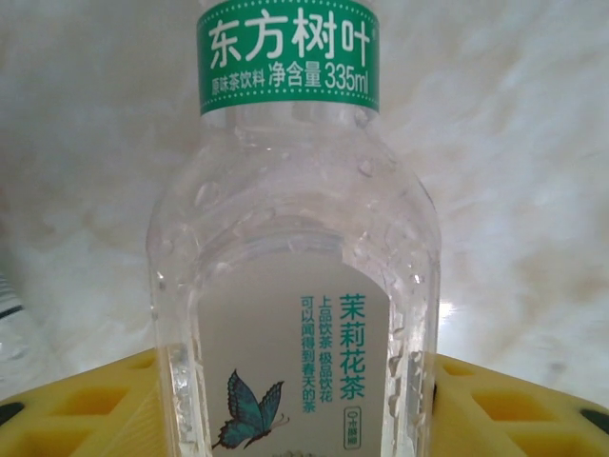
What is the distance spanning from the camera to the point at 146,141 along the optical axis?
0.177 meters

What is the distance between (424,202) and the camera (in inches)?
7.84

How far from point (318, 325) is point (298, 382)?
0.010 metres

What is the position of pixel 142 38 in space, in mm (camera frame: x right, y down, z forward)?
(-74, -91, 175)

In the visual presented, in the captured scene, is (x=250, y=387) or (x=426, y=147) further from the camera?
(x=426, y=147)

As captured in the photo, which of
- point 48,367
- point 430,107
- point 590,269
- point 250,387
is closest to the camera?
point 250,387

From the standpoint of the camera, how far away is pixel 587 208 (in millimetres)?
219

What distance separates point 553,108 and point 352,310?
22.1 centimetres

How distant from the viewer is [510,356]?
0.214 meters

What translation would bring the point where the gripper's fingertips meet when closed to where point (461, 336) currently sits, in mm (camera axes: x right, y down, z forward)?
(91, 24, 115)

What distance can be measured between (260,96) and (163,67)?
5.38 inches

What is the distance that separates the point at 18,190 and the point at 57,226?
2.3cm

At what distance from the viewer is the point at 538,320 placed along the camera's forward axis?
21.6 centimetres

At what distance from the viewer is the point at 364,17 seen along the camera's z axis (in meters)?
0.069

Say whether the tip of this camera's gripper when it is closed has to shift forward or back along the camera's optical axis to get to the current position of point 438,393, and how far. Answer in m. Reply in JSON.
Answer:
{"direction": "back", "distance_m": 0.021}

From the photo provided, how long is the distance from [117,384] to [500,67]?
0.234 m

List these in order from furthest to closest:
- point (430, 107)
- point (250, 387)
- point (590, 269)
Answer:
point (590, 269) → point (430, 107) → point (250, 387)

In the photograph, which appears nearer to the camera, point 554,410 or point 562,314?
point 554,410

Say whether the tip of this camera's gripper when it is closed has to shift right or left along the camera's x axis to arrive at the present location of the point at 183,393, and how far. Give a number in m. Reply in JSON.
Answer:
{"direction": "left", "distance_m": 0.021}

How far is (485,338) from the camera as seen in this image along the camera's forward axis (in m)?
0.211

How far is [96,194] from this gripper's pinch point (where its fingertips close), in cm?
13.5

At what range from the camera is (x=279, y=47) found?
0.210 ft

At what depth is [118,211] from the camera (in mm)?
176

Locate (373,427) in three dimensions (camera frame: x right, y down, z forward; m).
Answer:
(0.013, 0.033, 0.063)

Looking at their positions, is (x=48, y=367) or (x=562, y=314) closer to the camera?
(x=48, y=367)

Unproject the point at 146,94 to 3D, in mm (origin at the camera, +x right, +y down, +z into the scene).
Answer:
(-72, -65, 176)

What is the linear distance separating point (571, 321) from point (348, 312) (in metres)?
0.225
